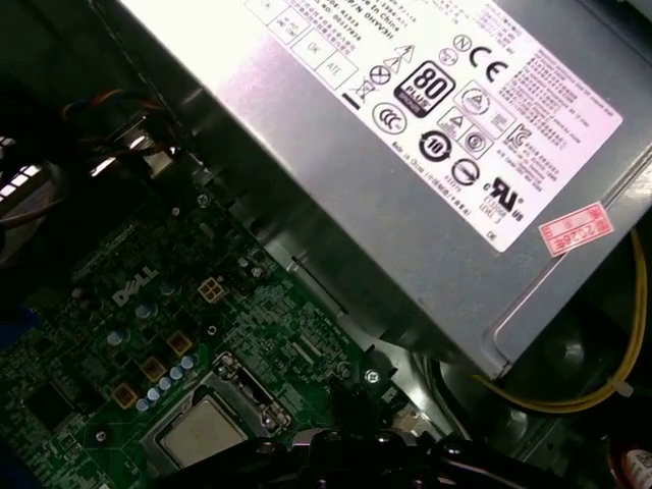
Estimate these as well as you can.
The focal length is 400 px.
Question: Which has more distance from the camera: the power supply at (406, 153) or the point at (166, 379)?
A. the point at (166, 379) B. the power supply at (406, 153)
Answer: A

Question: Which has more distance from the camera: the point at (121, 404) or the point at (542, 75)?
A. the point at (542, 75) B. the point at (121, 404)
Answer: B

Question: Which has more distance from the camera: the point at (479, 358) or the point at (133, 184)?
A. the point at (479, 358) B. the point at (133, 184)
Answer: B

